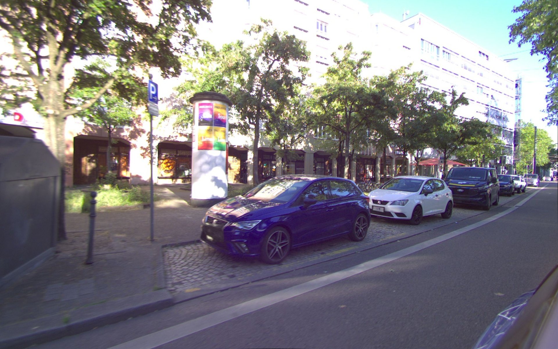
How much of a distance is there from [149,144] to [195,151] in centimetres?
1253

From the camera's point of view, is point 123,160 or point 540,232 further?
point 123,160

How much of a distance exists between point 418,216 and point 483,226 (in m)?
1.84

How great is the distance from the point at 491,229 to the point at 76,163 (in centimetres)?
2422

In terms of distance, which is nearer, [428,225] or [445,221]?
[428,225]

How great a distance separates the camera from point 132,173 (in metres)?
21.0

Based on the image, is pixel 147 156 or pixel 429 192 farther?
pixel 147 156

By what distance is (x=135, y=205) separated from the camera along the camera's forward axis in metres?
10.0

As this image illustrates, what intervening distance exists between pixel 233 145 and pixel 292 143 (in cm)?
553

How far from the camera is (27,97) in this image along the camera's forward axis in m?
5.83

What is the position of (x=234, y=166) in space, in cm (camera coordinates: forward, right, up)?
(2823, -401, 42)

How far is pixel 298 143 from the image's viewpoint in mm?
29455

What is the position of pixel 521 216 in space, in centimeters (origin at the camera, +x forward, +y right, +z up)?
(1049, 896, -159)

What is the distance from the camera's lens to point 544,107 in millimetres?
32901

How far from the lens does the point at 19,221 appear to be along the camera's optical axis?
12.2ft

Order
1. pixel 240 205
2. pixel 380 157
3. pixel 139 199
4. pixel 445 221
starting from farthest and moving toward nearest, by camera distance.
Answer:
pixel 380 157
pixel 139 199
pixel 445 221
pixel 240 205

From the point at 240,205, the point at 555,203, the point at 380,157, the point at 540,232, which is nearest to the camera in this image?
the point at 240,205

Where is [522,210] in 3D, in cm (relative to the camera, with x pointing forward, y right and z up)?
(1246, 1069, -163)

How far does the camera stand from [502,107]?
187 feet

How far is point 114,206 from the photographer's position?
955cm

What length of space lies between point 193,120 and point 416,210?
8.33 metres

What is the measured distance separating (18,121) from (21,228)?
53.2 feet

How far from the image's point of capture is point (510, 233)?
7492 millimetres
